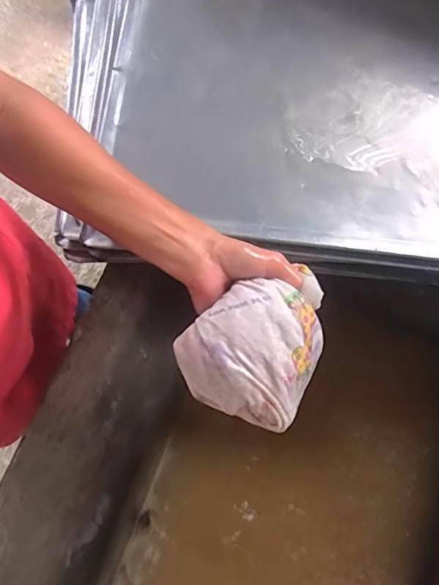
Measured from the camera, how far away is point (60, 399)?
1.896 feet

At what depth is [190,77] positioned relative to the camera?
20.88 inches

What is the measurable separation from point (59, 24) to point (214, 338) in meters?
1.65

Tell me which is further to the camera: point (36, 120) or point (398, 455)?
point (398, 455)

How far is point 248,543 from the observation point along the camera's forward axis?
0.70 meters

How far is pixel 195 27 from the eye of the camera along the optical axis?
21.44 inches

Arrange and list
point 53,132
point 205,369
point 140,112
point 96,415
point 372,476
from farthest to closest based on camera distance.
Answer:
point 372,476 → point 96,415 → point 140,112 → point 53,132 → point 205,369

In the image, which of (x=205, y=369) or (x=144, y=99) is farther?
(x=144, y=99)

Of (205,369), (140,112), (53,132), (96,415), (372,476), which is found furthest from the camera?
(372,476)

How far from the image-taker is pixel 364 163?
499 millimetres

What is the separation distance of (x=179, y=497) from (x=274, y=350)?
44.2 centimetres

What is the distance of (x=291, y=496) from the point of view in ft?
2.35

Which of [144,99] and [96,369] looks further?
[96,369]

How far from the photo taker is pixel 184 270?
1.290 feet

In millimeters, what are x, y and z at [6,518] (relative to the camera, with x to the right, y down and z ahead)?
(-234, 249, 553)

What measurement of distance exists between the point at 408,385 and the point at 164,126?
0.51 meters

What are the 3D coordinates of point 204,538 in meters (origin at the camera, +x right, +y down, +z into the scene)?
(-0.020, 0.352, 0.701)

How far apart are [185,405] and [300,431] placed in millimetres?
178

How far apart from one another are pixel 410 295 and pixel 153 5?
1.496 ft

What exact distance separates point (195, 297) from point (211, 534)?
452 millimetres

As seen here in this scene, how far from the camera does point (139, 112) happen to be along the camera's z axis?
51.5cm

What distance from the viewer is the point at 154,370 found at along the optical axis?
0.57m

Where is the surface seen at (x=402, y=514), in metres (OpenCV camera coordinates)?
(0.271, 0.327, 0.702)
